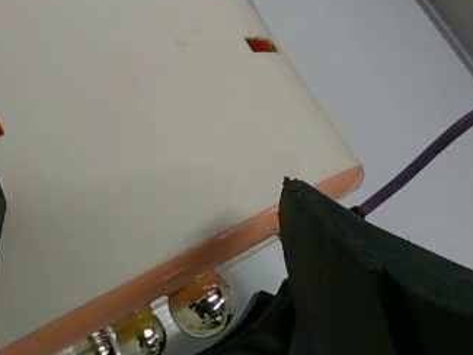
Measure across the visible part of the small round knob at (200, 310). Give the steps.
Real size ≈ 2.1 cm
Opposite edges: (178, 325), (231, 291)
Size in the image = √((231 − 178)² + (325 − 291)²) = 63 px
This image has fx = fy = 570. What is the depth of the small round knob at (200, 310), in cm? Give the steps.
Distance = focal length × real size ÷ size in the image = 570 × 2.1 ÷ 63 = 19.0 cm
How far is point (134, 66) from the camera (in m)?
0.18
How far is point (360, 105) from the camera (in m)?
0.56
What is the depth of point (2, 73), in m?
0.17
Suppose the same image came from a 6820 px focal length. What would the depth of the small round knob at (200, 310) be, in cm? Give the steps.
Distance = focal length × real size ÷ size in the image = 6820 × 2.1 ÷ 63 = 227.3 cm
